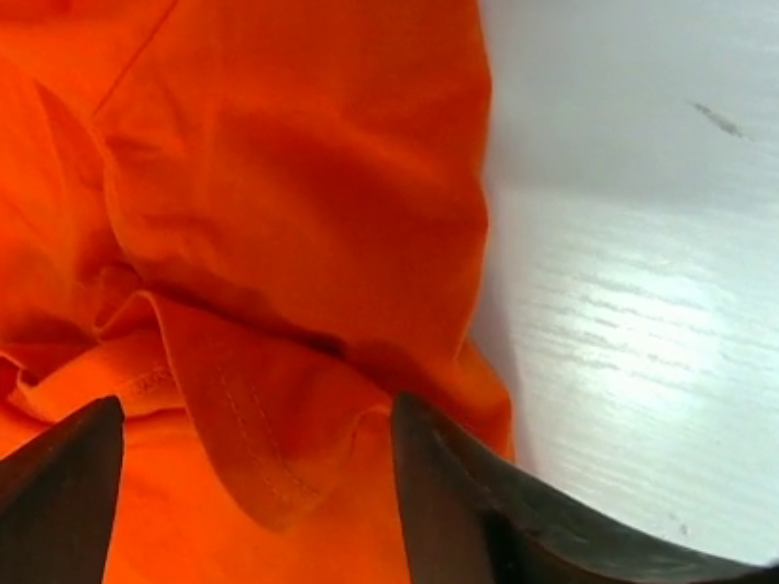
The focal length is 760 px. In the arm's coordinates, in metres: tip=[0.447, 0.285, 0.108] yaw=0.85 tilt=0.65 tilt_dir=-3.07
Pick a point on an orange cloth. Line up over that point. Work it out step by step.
Orange cloth: pixel (184, 75)
Spot straight below the gripper: (356, 314)
Gap right in the picture ≈ -0.048 m
Gap up in the picture ≈ 0.055 m
Picture right, in the arm's axes = (cos(yaw), sin(yaw)) = (cos(0.85), sin(0.85)) = (0.660, 0.751)
Picture up, in the arm's axes = (-sin(yaw), cos(yaw)) = (-0.751, 0.660)
Move = gap right × picture right + gap up × picture up = -0.048 × (0.660, 0.751) + 0.055 × (-0.751, 0.660) = (-0.073, 0.000) m
Goal = tip + move = (0.447, 0.285) + (-0.073, 0.000) = (0.374, 0.285) m
Distance to move = √((-0.073)² + 0.000²) = 0.073 m
Lined up before the move (within 0.02 m)? 0.073 ≥ 0.02, so no
